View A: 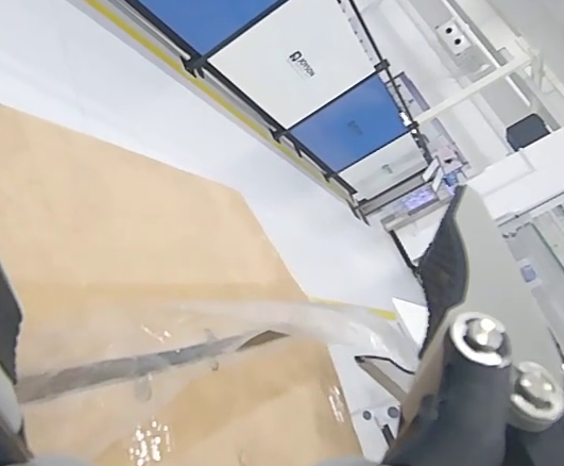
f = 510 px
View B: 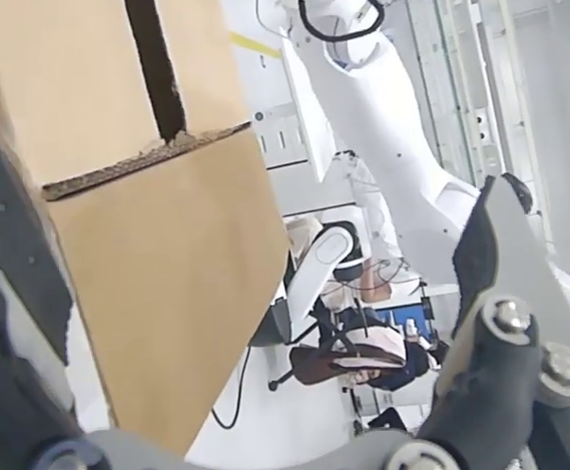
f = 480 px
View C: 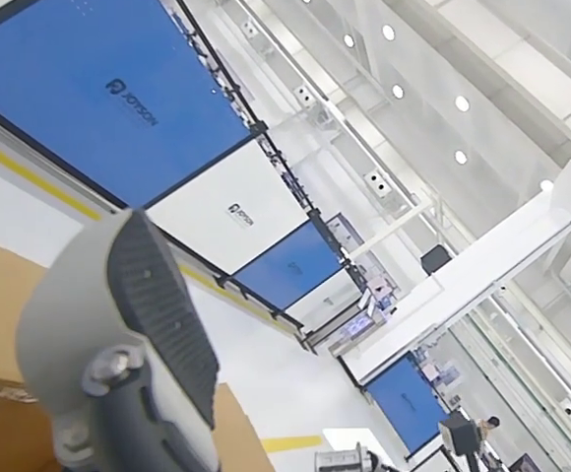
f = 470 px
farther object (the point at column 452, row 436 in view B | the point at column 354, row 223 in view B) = point at column 354, row 223 in view B
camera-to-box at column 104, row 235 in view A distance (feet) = 0.7
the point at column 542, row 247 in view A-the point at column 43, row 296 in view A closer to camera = point at column 43, row 296 in view A
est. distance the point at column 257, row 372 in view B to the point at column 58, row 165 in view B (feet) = 9.2
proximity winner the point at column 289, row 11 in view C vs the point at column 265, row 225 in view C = point at column 265, row 225 in view C
